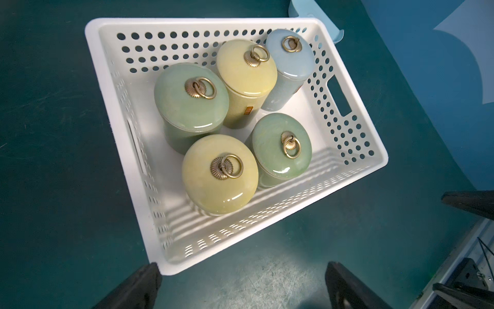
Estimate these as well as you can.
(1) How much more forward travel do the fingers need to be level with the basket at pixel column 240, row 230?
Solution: That'd be 7.5 centimeters.
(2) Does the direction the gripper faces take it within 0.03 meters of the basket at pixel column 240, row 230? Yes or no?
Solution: no
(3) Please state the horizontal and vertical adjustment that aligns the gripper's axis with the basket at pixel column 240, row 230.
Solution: Move the gripper 0.3 centimeters left and 5.1 centimeters down.
